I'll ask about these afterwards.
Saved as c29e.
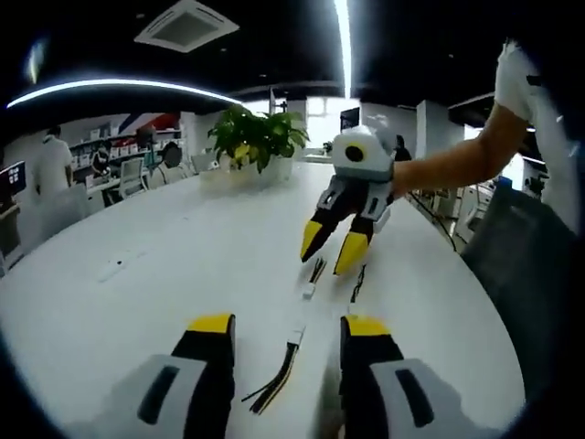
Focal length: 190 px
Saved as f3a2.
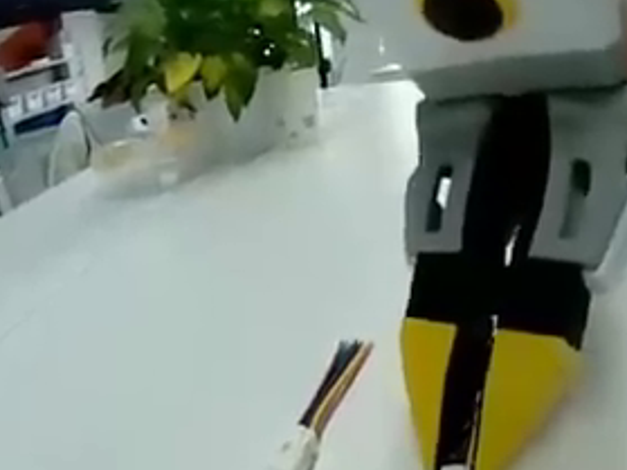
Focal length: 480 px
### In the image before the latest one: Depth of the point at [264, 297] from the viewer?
202 mm.

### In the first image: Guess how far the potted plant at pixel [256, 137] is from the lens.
592 mm.

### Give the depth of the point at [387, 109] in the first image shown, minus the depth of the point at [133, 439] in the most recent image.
4282 mm.

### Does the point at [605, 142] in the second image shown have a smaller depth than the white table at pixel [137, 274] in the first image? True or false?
True.

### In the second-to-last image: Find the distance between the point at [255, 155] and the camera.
588 mm.

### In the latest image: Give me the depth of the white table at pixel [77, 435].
192 mm.

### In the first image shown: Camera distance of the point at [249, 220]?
405 mm.

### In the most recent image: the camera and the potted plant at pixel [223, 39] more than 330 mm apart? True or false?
True.

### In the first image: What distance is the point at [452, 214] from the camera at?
2673 mm.

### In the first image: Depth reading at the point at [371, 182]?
232 mm.

